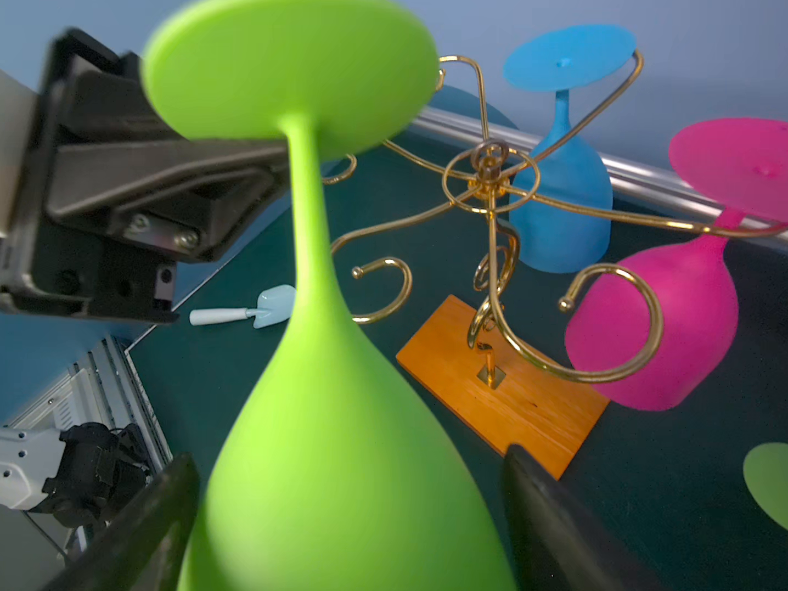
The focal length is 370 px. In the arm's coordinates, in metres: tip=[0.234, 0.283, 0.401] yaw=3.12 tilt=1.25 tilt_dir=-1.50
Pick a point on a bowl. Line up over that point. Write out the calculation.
Bowl: at (325, 411)
Spot straight below the gripper: (337, 468)
Gap right in the image ≈ 0.006 m, after correcting for the viewing angle (in raw pixels, the point is left of the landing spot)
Gap up in the image ≈ 0.002 m
Image right, in the arm's axes = (cos(yaw), sin(yaw)) = (cos(3.12), sin(3.12)) = (-1.000, 0.022)
Image up, in the arm's axes = (-sin(yaw), cos(yaw)) = (-0.022, -1.000)
Move = gap right × image right + gap up × image up = 0.006 × (-1.000, 0.022) + 0.002 × (-0.022, -1.000) = (-0.006, -0.002) m
New position = tip + move = (0.234, 0.283) + (-0.006, -0.002) = (0.228, 0.281) m
Length of the move = √((-0.006)² + (-0.002)²) = 0.006 m
Already lined up (within 0.02 m)? 0.006 < 0.02, so yes
